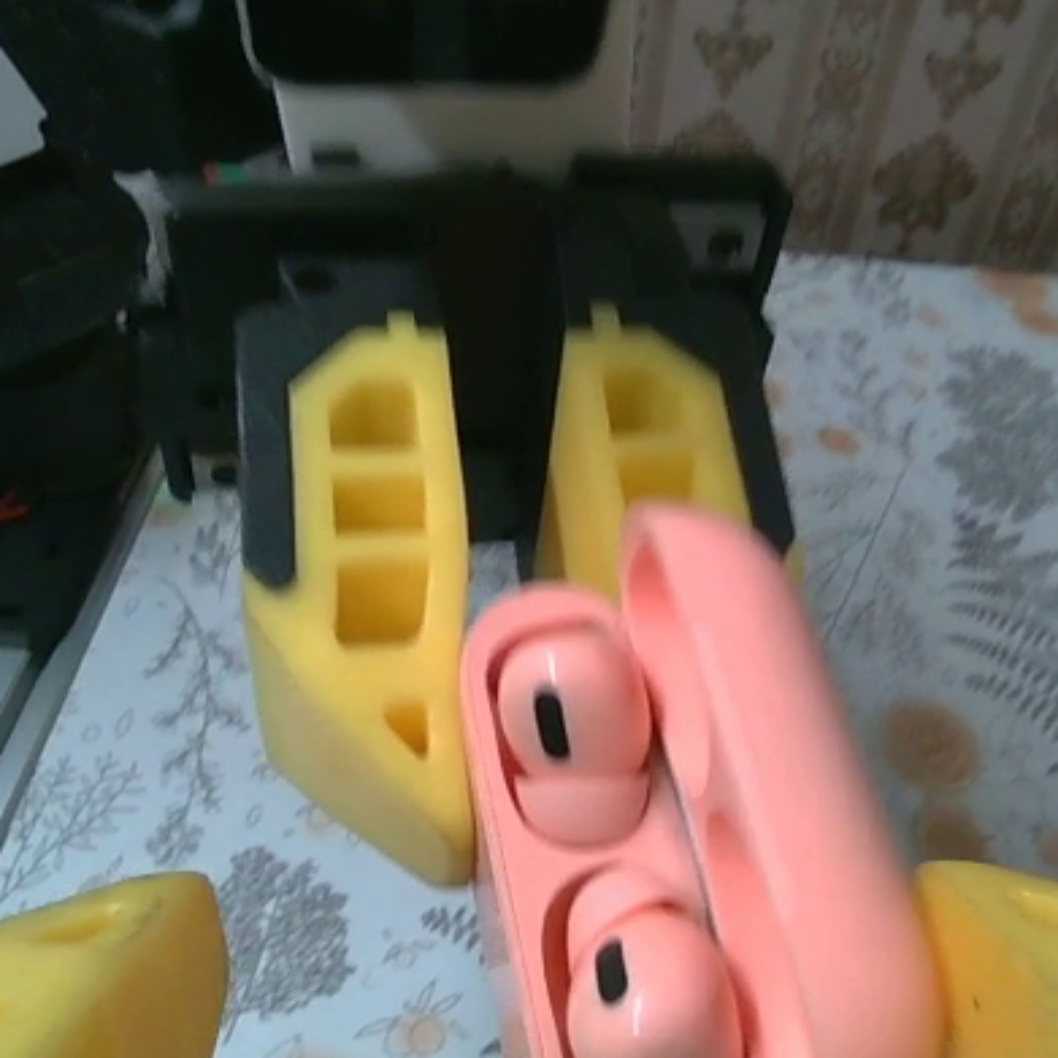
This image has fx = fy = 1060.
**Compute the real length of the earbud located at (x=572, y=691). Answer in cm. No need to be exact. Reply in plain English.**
It measures roughly 2 centimetres.

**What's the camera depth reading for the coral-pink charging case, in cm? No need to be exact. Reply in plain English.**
Approximately 8 centimetres.

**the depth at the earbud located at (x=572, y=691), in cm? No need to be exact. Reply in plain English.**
Maybe 10 centimetres.

